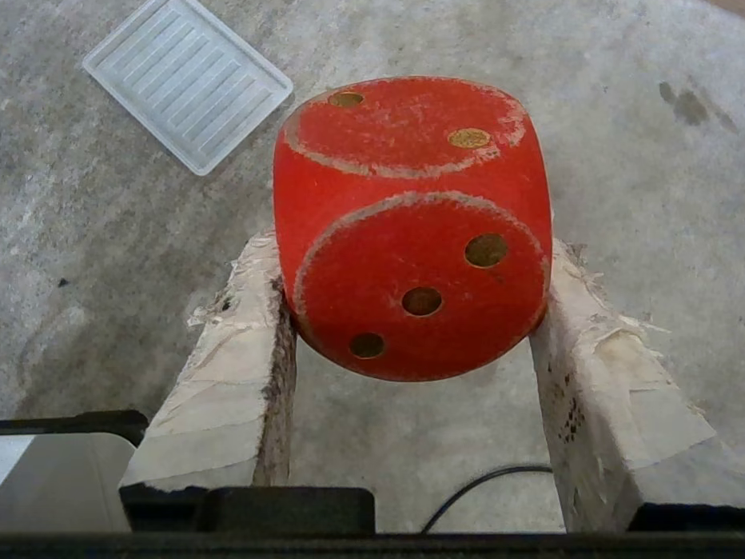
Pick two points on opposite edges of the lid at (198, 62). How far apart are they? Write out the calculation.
Real size ≈ 18.6 cm
Edge pixels: (141, 123), (231, 29)
Size in the image = sqrt((231 - 141)^2 + (123 - 29)^2) = 130 px
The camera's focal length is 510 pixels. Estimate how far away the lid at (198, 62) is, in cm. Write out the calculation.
Depth = focal length * real size / size in the image = 510 * 18.6 / 130 = 73.0 cm
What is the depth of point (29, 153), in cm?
72.2
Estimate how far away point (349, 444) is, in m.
0.610
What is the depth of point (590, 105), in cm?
67.6
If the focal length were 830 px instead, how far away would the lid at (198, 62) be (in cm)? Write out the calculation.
Depth = focal length * real size / size in the image = 830 * 18.6 / 130 = 118.8 cm
